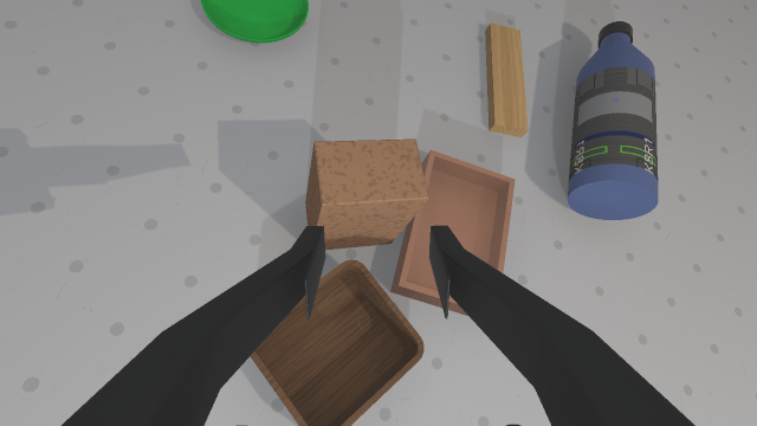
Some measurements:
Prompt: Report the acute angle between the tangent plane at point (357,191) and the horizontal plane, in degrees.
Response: about 0°

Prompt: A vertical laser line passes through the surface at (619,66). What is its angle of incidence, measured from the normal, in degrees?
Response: about 32°

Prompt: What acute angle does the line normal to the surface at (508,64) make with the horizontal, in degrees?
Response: about 90°

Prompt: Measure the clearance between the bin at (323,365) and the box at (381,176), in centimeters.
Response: about 2 cm

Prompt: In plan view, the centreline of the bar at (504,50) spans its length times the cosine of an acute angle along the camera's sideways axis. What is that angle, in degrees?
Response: about 86°

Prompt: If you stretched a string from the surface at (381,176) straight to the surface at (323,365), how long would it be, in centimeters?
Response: about 13 cm

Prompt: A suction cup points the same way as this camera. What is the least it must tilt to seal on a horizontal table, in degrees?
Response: about 25°

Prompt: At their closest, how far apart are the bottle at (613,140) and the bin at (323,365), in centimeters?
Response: about 18 cm

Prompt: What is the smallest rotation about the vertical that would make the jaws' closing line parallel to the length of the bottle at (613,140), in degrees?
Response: about 75°

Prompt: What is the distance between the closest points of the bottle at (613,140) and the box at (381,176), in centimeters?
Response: about 15 cm

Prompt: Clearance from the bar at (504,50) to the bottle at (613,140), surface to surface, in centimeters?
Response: about 4 cm

